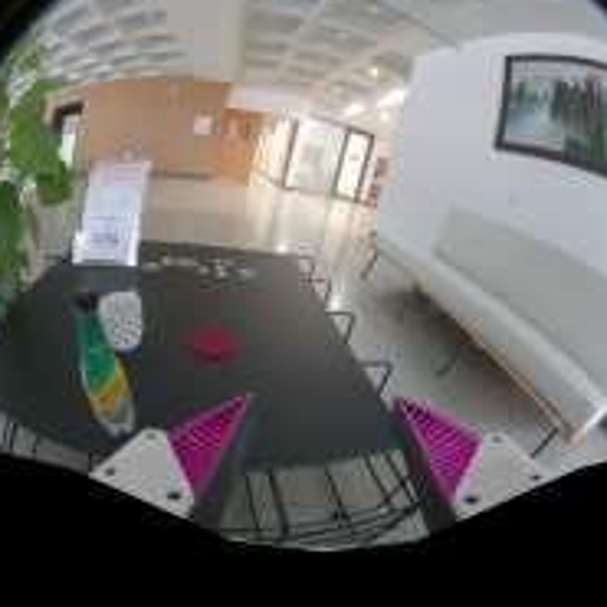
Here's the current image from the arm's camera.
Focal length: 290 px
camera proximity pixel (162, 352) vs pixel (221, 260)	Pixel (162, 352).
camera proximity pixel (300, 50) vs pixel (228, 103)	Pixel (300, 50).
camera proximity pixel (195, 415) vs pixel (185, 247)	Pixel (195, 415).
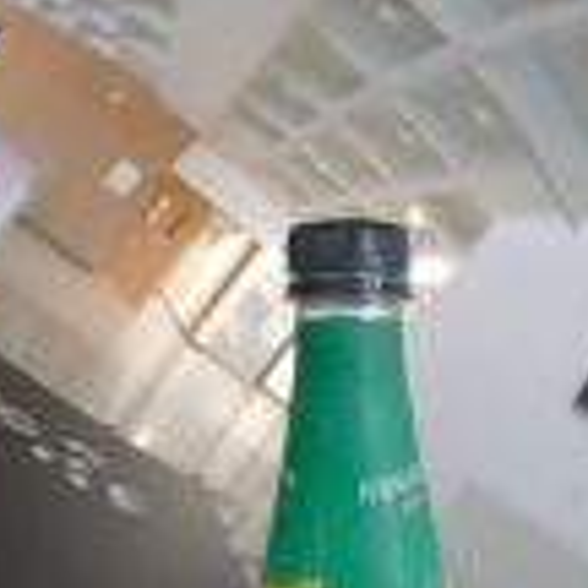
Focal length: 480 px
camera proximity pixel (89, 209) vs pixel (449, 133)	Pixel (449, 133).
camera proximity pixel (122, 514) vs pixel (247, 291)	Pixel (122, 514).
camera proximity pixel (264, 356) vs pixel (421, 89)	Pixel (421, 89).
